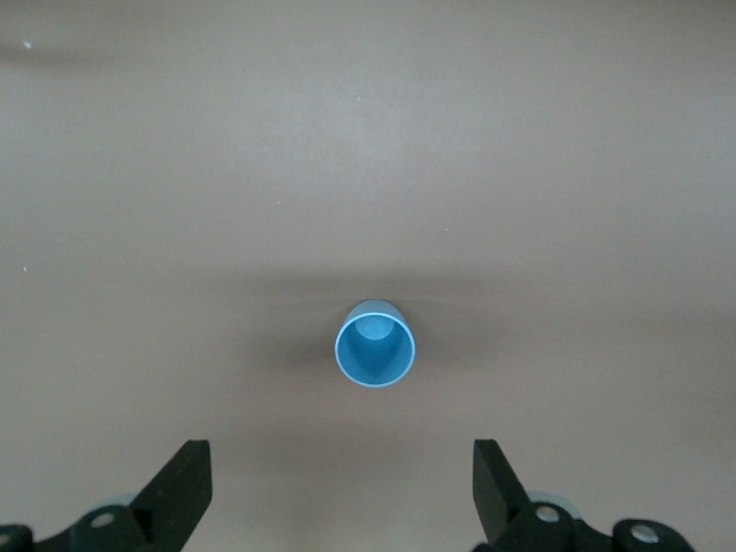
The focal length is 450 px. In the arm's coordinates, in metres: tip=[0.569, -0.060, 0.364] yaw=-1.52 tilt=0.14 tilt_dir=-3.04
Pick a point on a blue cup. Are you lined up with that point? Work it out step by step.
Blue cup: at (375, 346)
Going straight down, the gripper lands at: (360, 263)
Gap right in the picture ≈ 0.016 m
Gap up in the picture ≈ -0.097 m
Picture right, in the arm's axes = (cos(yaw), sin(yaw)) = (cos(-1.52), sin(-1.52)) = (0.051, -0.999)
Picture up, in the arm's axes = (-sin(yaw), cos(yaw)) = (0.999, 0.051)
Move = gap right × picture right + gap up × picture up = 0.016 × (0.051, -0.999) + (-0.097) × (0.999, 0.051) = (-0.096, -0.021) m
Target = tip + move = (0.569, -0.060) + (-0.096, -0.021) = (0.473, -0.081) m
Distance to move = √((-0.096)² + (-0.021)²) = 0.098 m
Lined up (within 0.02 m)? 0.098 ≥ 0.02, so no
